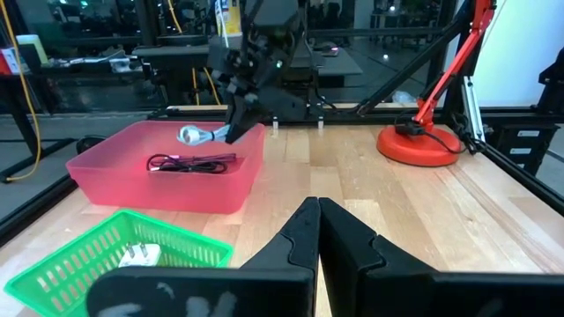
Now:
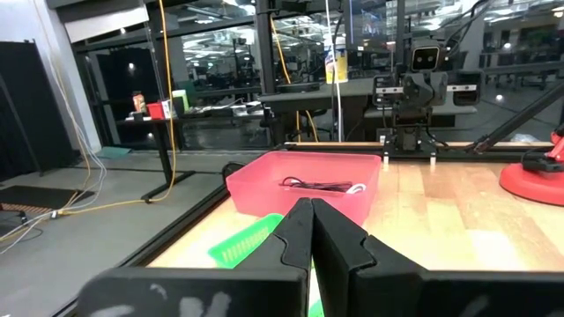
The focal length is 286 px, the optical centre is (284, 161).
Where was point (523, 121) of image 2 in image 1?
[399, 82]
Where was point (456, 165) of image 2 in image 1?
[342, 128]
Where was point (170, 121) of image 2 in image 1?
[20, 77]
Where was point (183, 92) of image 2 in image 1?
[35, 37]
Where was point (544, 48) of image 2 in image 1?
[418, 14]
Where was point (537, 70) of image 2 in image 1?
[413, 34]
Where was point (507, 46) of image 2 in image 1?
[392, 9]
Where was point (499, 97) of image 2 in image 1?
[385, 56]
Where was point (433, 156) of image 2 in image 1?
[320, 119]
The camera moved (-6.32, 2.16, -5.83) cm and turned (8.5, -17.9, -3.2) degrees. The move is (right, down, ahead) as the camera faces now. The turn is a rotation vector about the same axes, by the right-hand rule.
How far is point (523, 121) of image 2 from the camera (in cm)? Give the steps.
In image 1: (399, 82)
Lens distortion: small
Corrected for the turn = (399, 82) rotated by (-8.5, 17.9, 3.2) degrees = (520, 125)
Disparity in y = 125 - 121 = 4 px, too small to triangulate
Depth by eye ≈ 60.9 cm
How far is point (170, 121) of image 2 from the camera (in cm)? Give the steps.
In image 1: (20, 77)
Lens distortion: small
Corrected for the turn = (20, 77) rotated by (-8.5, 17.9, 3.2) degrees = (159, 124)
Disparity in x = 159 - 170 = -11 px
Pixels from centre = 159 - 284 = -125 px
Depth = (focal length · move right - pixels from centre · move ahead) / disparity = (286 · (-6.32) - (-125) · (-5.83)) / (-11) = (-1807.52 - 728.75) / (-11) = -2536.27 / (-11) = 230.6 cm
